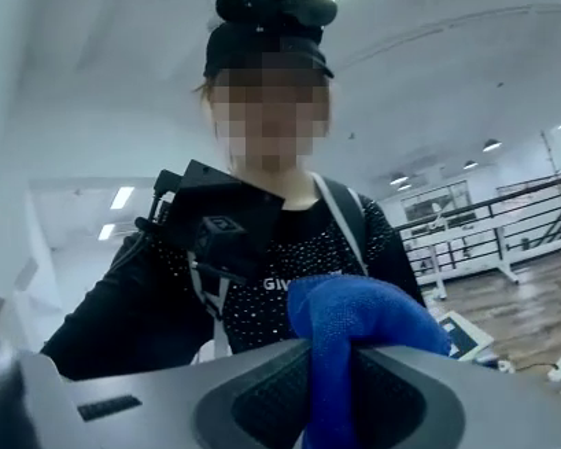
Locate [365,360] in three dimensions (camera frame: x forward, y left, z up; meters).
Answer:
(0.074, -0.035, -0.060)

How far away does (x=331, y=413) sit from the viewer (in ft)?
0.25

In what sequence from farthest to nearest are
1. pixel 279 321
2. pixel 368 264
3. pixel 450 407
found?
1. pixel 368 264
2. pixel 279 321
3. pixel 450 407

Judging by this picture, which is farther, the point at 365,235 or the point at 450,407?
the point at 365,235

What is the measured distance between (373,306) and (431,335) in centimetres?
4.0

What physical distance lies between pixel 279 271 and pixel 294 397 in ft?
0.78

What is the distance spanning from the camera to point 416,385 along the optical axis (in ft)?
0.15

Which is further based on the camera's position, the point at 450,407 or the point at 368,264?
the point at 368,264

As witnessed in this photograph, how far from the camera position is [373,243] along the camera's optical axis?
1.140ft

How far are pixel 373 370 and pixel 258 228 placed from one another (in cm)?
23.0

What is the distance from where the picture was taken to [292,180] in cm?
35.6

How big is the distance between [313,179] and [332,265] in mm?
160

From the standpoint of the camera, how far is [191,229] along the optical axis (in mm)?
278

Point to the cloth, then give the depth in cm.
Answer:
[350,323], 8.7 cm

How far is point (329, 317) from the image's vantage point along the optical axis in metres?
0.09

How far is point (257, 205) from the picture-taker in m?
0.28

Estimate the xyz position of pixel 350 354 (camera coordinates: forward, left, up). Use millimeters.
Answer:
(84, -31, -62)

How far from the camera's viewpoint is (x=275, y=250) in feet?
1.06
